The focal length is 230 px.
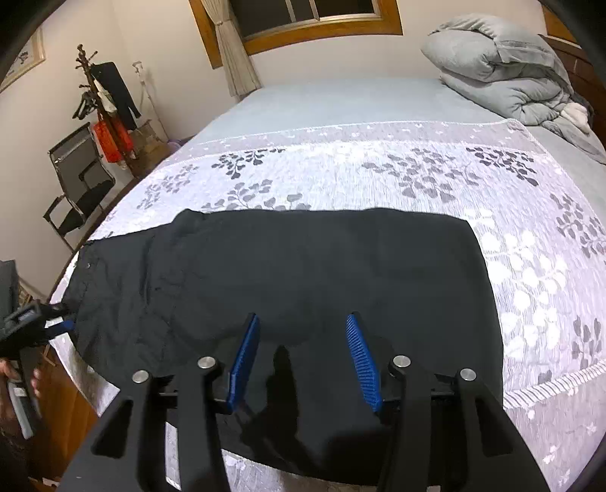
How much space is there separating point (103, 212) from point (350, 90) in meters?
2.17

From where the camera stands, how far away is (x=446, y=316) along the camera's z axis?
0.13m

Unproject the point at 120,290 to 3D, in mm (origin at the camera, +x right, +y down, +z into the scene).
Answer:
(-265, 48, 261)

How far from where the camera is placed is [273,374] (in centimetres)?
12.9

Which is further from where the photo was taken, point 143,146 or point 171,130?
point 171,130

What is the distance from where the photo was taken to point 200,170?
20.49 inches

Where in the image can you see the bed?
[530, 235]

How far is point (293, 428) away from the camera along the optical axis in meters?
0.11

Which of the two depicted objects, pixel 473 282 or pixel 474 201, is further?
pixel 474 201

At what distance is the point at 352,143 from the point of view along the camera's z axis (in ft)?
1.50

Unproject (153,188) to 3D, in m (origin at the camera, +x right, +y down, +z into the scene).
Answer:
(-0.423, -0.199, 0.546)

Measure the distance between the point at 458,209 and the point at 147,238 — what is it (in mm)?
436

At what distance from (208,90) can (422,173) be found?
236.0 centimetres

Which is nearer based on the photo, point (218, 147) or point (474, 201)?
point (474, 201)

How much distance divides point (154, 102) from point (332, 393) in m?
2.96

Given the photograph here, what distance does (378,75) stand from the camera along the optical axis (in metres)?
1.36

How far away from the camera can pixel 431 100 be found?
2.050 feet

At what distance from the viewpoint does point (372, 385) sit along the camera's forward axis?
0.07 meters
